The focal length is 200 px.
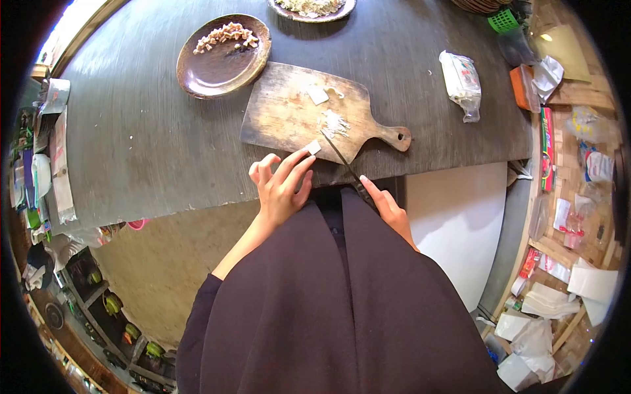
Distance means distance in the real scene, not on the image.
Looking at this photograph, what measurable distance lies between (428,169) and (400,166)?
0.078 meters

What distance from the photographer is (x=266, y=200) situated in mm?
334

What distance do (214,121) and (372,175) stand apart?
1.079 ft

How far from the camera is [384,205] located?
12.53 inches

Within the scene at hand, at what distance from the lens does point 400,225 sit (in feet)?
1.030

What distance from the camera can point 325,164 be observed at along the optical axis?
38.2cm

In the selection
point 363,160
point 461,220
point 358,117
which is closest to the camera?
point 358,117

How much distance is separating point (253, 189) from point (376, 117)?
280 mm

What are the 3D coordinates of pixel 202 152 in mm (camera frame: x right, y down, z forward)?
(-227, -83, 345)

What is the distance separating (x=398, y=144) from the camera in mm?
370

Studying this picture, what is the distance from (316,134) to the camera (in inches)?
13.78

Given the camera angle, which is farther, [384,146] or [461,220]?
[461,220]

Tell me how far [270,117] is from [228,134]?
88 mm

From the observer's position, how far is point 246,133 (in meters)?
0.333

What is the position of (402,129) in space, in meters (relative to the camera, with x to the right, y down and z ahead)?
(0.168, -0.130, 0.369)

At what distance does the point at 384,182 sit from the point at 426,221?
0.197 m

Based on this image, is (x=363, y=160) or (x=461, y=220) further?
(x=461, y=220)

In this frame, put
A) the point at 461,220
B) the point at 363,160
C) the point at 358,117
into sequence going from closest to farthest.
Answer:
the point at 358,117, the point at 363,160, the point at 461,220

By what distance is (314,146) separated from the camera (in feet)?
1.149

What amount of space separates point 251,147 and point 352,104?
203 mm

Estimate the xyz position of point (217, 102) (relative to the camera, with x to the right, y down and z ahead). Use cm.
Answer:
(-19.4, -17.8, 32.7)

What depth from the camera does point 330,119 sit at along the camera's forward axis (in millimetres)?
347
